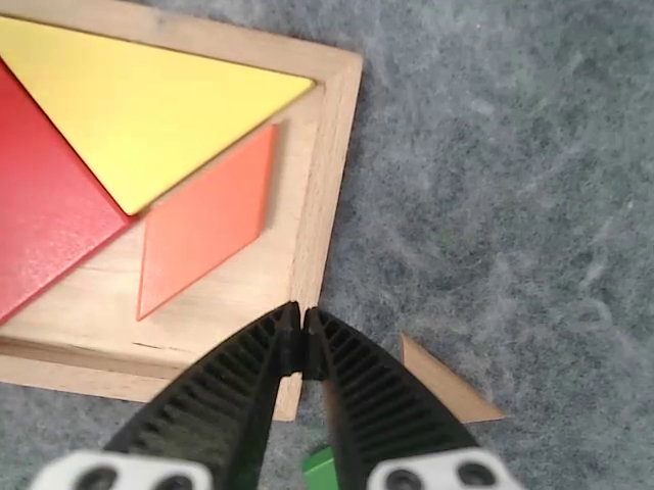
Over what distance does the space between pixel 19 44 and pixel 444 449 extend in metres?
0.16

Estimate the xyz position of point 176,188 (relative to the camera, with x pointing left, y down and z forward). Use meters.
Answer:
(0.051, -0.018, 0.146)

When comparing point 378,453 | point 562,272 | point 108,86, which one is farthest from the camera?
point 562,272

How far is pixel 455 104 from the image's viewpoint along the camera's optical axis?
15.1 centimetres

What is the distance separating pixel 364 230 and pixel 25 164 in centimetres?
10.8

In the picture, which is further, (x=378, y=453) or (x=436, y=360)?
(x=436, y=360)

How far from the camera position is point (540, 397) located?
17.3 centimetres

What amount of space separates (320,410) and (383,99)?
112 mm

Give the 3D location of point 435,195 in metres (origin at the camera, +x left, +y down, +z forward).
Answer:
(-0.034, -0.017, 0.156)

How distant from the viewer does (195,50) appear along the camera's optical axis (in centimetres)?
14.0

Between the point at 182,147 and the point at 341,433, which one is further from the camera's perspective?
the point at 182,147

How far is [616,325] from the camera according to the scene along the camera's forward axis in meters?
0.17

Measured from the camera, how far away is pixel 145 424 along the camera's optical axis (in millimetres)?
84

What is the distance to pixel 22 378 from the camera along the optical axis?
0.505ft

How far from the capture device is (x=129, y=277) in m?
0.15

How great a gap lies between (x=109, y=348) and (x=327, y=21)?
0.13 m

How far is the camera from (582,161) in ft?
0.52

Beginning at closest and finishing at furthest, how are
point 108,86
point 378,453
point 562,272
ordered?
point 378,453 < point 108,86 < point 562,272

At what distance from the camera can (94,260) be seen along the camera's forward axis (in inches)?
6.01

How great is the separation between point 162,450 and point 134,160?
9.6cm

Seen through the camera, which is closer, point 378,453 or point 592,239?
point 378,453

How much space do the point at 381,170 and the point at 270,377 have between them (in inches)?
3.12

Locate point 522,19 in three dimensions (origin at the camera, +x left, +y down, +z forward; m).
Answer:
(-0.060, -0.072, 0.148)
